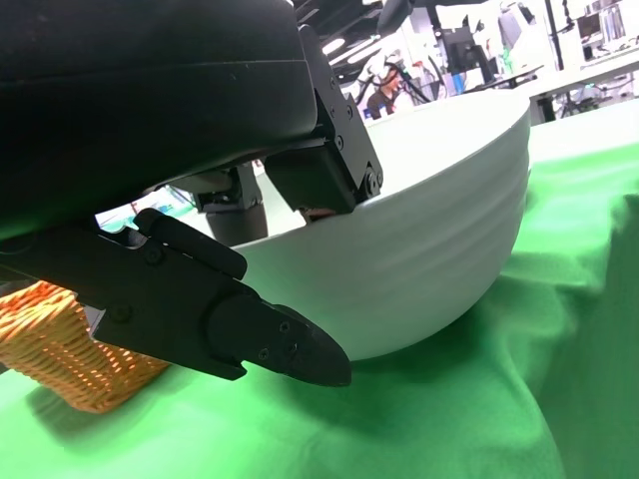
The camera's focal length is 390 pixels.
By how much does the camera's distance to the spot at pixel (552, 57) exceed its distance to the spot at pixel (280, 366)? 283.3 cm
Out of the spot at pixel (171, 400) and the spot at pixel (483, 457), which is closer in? the spot at pixel (483, 457)
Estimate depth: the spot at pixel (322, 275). 15.3 cm
